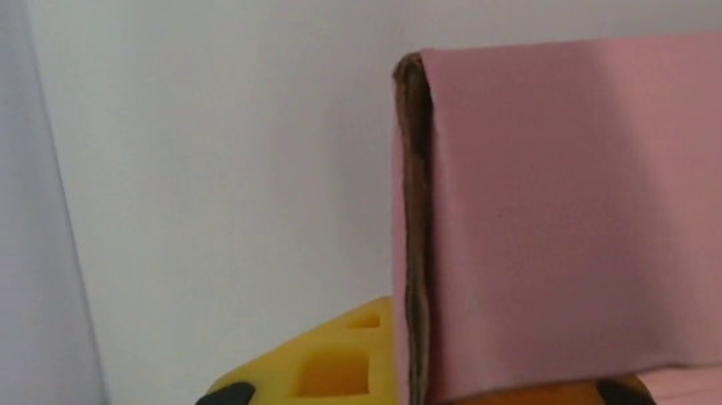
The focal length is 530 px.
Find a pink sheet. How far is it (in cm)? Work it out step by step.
Position in the image: (638, 207)
Opposite edges: (615, 38), (637, 371)
Span in pixels = √((637 − 615)² + (371 − 38)²) = 334 px
Physical span ≈ 3.9 cm
Depth = focal length × physical span ÷ span in pixels = 530 × 3.9 ÷ 334 = 6.2 cm
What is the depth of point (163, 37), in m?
0.295
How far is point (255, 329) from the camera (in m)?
0.331
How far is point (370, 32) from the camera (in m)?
0.230
